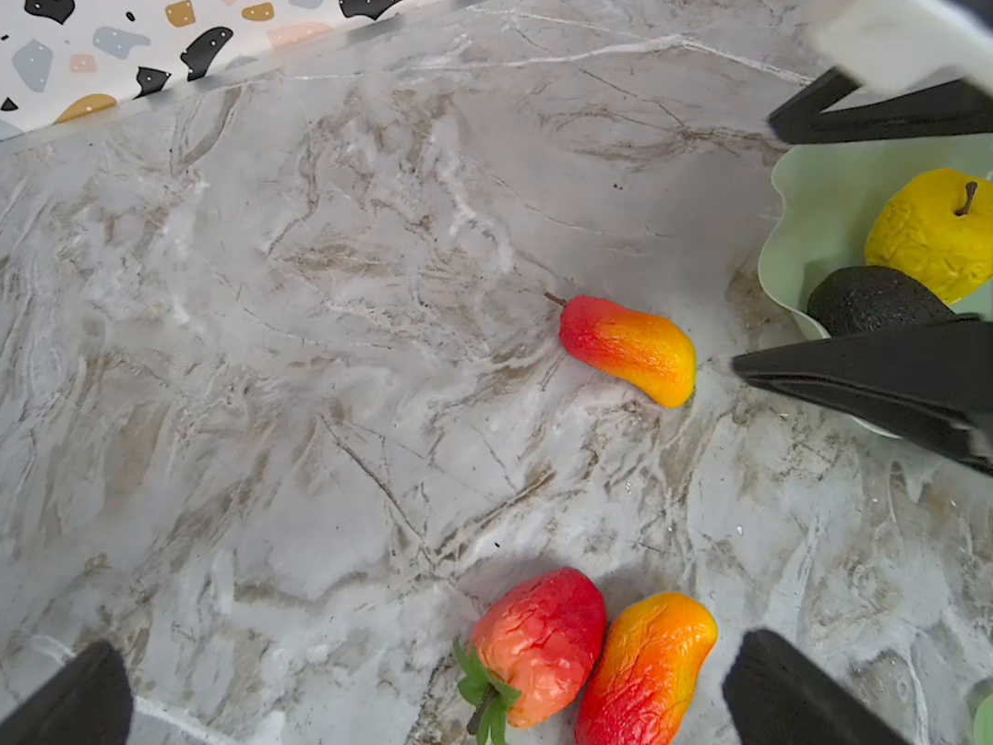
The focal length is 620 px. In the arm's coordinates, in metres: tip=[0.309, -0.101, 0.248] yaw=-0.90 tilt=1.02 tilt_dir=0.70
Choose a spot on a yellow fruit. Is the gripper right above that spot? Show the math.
Yellow fruit: at (940, 231)
Going straight down, the gripper lands at: (444, 716)
Gap right in the image ≈ 0.275 m
Gap up in the image ≈ 0.205 m
Image right, in the arm's axes = (cos(yaw), sin(yaw)) = (cos(-0.90), sin(-0.90)) = (0.622, -0.783)
Image up, in the arm's axes = (-sin(yaw), cos(yaw)) = (0.783, 0.622)
Move = gap right · image right + gap up · image up = 0.275 · (0.622, -0.783) + 0.205 · (0.783, 0.622) = (0.332, -0.088) m
Goal = tip + move = (0.309, -0.101) + (0.332, -0.088) = (0.641, -0.189) m
Distance to move = √(0.332² + (-0.088)²) = 0.343 m
Lined up (within 0.02 m)? 0.343 ≥ 0.02, so no
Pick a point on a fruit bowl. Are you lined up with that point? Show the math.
Fruit bowl: at (836, 185)
Going straight down, the gripper lands at: (444, 716)
Gap right in the image ≈ 0.248 m
Gap up in the image ≈ 0.256 m
Image right, in the arm's axes = (cos(yaw), sin(yaw)) = (cos(-0.90), sin(-0.90)) = (0.622, -0.783)
Image up, in the arm's axes = (-sin(yaw), cos(yaw)) = (0.783, 0.622)
Move = gap right · image right + gap up · image up = 0.248 · (0.622, -0.783) + 0.256 · (0.783, 0.622) = (0.355, -0.035) m
Goal = tip + move = (0.309, -0.101) + (0.355, -0.035) = (0.664, -0.136) m
Distance to move = √(0.355² + (-0.035)²) = 0.357 m
Lined up (within 0.02 m)? 0.357 ≥ 0.02, so no
